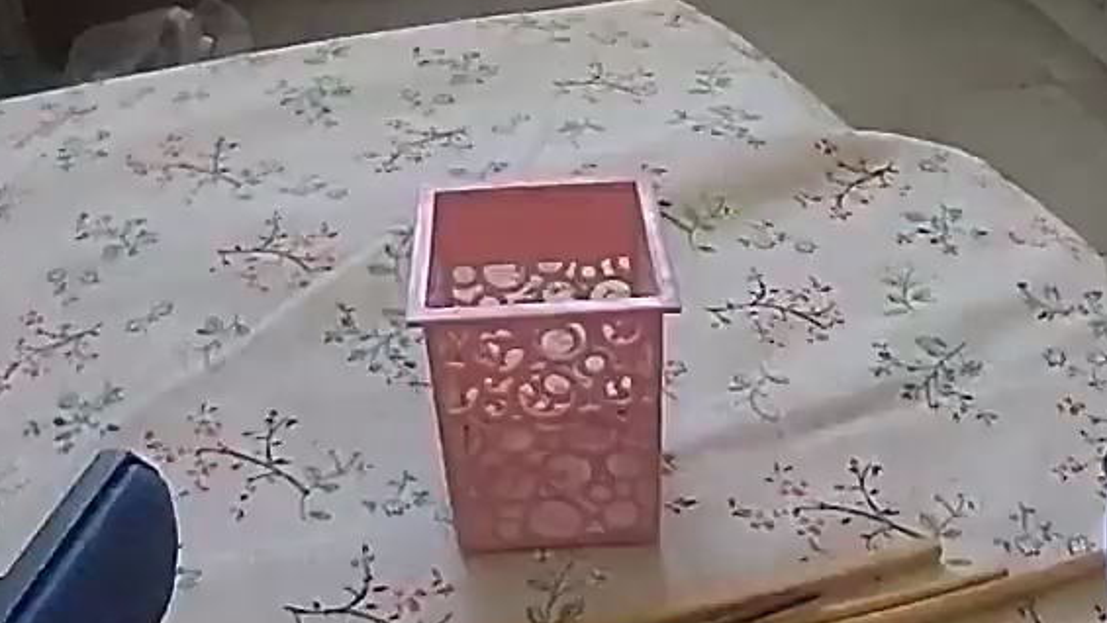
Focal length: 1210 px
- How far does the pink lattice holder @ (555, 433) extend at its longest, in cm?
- 12.0 centimeters
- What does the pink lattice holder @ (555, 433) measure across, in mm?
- 68 millimeters
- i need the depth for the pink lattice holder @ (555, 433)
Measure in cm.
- 35.8 centimeters
